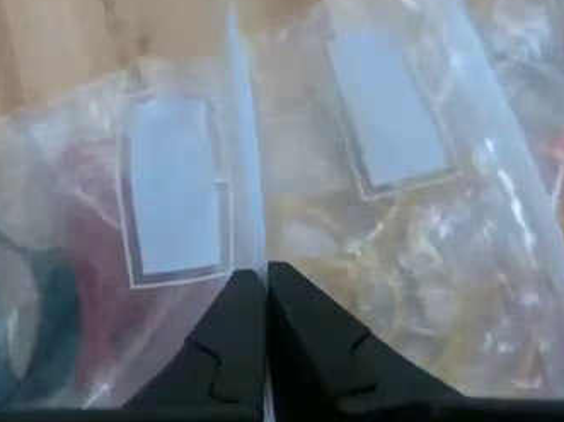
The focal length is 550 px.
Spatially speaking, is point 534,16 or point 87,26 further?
point 87,26

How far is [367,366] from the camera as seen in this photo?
68 mm

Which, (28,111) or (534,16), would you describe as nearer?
(534,16)

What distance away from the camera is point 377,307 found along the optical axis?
0.158 metres

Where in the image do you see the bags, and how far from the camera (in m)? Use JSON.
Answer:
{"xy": [350, 216], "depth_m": 0.163}

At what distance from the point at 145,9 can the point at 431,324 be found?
0.477 ft

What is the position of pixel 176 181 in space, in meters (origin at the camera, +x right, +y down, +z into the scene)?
(-0.034, -0.010, 0.174)

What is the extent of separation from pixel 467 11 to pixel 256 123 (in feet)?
0.237

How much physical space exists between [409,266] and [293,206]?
36 mm

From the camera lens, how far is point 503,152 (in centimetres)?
16.2

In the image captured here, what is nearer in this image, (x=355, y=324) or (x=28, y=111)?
(x=355, y=324)

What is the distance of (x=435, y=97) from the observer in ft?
0.546

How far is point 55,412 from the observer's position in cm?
3.5

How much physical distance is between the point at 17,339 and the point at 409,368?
13.9 centimetres

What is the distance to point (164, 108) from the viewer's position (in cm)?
18.1

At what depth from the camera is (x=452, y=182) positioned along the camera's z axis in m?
0.160

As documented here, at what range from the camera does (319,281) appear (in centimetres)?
16.1

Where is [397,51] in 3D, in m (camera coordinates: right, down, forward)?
(0.034, -0.049, 0.174)
